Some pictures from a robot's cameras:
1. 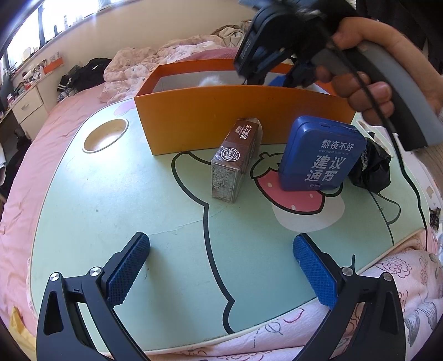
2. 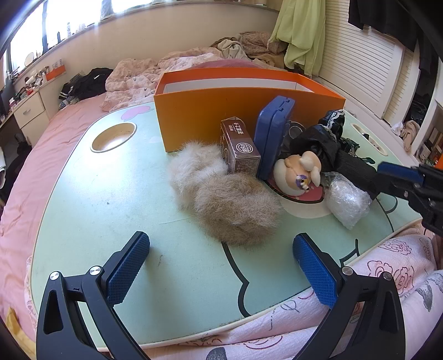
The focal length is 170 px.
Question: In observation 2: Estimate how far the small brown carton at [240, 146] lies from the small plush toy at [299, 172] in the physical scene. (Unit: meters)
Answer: Roughly 0.048 m in a straight line.

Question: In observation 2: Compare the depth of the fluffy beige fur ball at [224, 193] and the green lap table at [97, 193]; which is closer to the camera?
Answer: It's the fluffy beige fur ball.

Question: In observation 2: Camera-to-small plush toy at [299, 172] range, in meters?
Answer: Roughly 0.119 m from the viewpoint.

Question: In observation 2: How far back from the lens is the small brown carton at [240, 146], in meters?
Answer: It's about 0.120 m away.

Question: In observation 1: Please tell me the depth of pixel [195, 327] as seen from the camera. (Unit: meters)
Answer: Approximately 0.078 m.

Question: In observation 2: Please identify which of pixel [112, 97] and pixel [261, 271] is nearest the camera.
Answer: Pixel [261, 271] is closer to the camera.

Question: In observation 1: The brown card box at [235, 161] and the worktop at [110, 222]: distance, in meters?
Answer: approx 0.112 m

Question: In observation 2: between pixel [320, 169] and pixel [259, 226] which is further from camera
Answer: Pixel [320, 169].

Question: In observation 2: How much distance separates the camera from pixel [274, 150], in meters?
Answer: 0.128 m from the camera.

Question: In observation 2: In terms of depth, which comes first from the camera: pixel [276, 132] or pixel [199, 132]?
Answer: Pretty sure it's pixel [276, 132].

